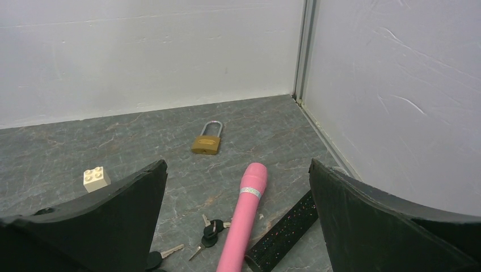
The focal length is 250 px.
Check whether the black glittery tube sits less than 20 inches away from the jaw tips.
A) No
B) Yes
B)
0.95 inches forward along the gripper axis — would that still leave it short of the pink cylinder?
A) Yes
B) No
A)
